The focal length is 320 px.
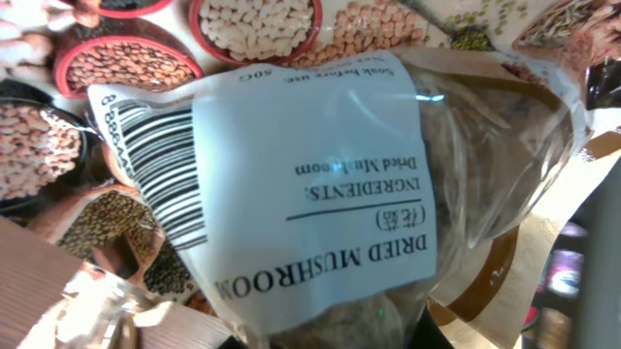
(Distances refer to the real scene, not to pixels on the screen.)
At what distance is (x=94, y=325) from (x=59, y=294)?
88 mm

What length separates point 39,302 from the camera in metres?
0.36

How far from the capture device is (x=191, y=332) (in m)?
0.36

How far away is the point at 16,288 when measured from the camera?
1.189 ft

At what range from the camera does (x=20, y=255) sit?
370 mm

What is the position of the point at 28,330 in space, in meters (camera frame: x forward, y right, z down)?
(0.354, -0.322, 0.176)

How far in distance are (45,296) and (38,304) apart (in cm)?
1.1

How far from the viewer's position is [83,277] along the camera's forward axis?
1.129ft

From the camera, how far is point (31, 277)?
0.37 metres

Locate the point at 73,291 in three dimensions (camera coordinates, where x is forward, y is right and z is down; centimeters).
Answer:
(34.1, -26.3, 12.7)

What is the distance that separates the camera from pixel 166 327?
14.34 inches

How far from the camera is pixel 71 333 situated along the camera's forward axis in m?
0.33
